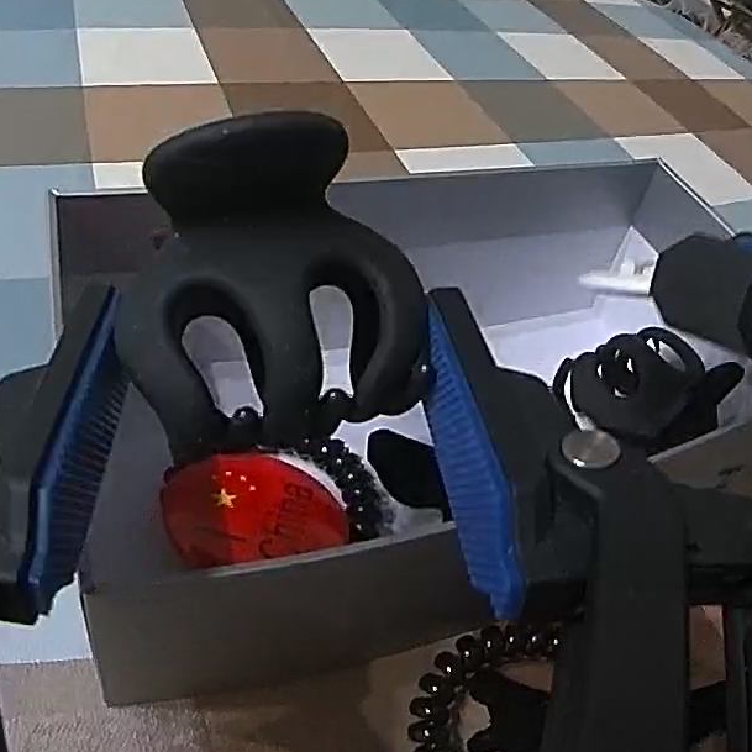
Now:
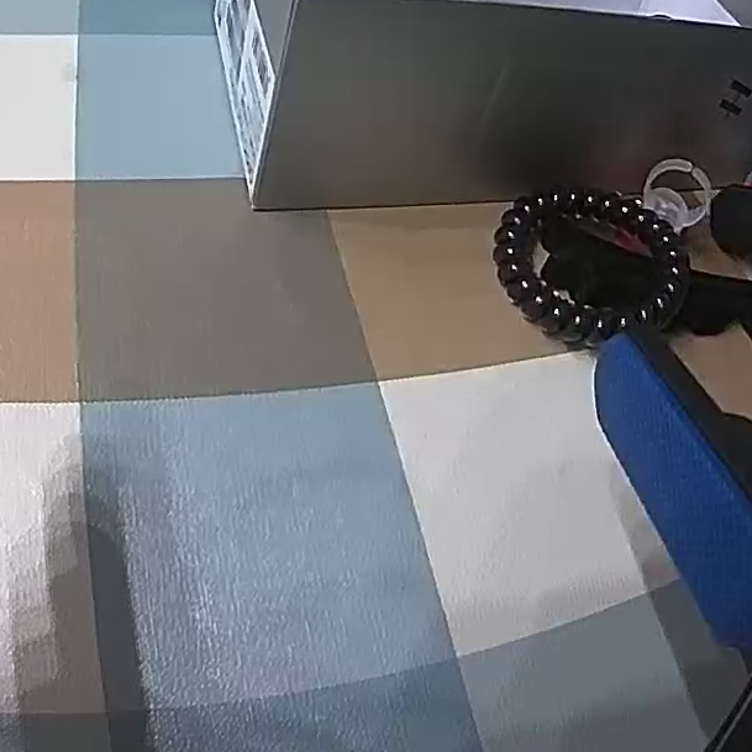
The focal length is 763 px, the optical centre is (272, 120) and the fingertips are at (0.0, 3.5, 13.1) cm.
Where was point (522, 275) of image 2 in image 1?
out of view
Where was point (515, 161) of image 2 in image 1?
[434, 609]
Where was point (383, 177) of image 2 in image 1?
[261, 672]
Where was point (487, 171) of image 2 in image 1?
[402, 629]
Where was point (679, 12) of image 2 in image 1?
[644, 324]
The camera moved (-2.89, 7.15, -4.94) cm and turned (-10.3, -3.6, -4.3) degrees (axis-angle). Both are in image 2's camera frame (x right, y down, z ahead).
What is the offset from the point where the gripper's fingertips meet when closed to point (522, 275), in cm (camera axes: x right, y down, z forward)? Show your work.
In image 1: out of view, so can't triangulate
Depth ~ 17.8 cm
Right of the camera ~ 6.2 cm
Down from the camera ~ 3.8 cm
From the fingertips = (right, down, depth) - fingertips = (6.2, 3.8, 17.8) - (0.0, 3.5, 13.1) = (6.2, 0.3, 4.7) cm
Is that point where the fingertips would close? no
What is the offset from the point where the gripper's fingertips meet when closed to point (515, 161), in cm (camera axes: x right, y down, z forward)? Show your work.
In image 1: (434, 609)
Lens distortion: too large to triangulate
Depth ~ 19.5 cm
Right of the camera ~ 6.4 cm
Down from the camera ~ 1.1 cm
From the fingertips = (right, down, depth) - fingertips = (6.4, 1.1, 19.5) - (0.0, 3.5, 13.1) = (6.4, -2.4, 6.4) cm
Is that point where the fingertips would close? no
